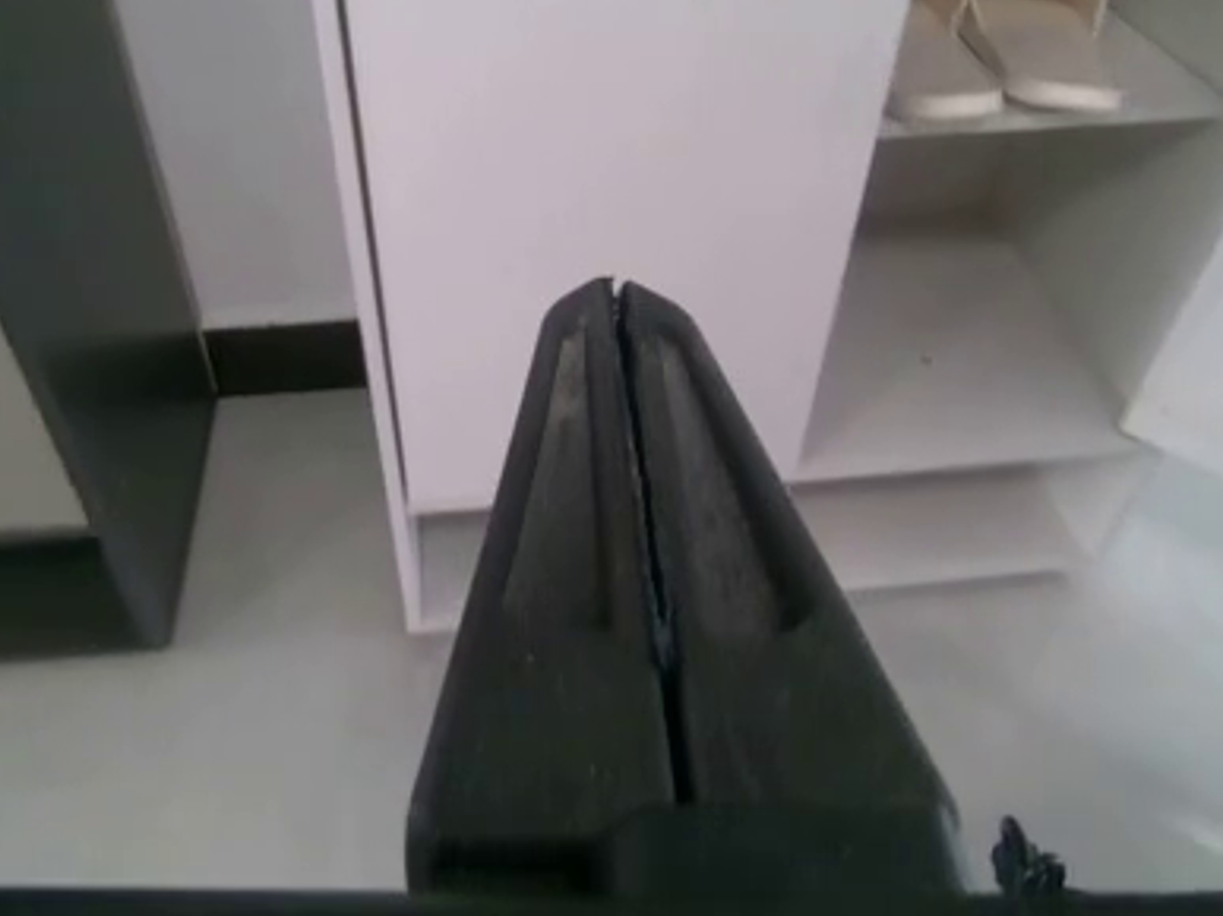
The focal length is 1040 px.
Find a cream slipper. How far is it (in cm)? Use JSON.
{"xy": [1031, 26], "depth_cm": 65.4}
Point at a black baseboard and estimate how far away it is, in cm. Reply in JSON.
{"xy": [289, 358], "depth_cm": 94.5}
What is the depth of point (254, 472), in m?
0.892
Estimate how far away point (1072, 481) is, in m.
0.802
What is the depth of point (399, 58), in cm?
46.3
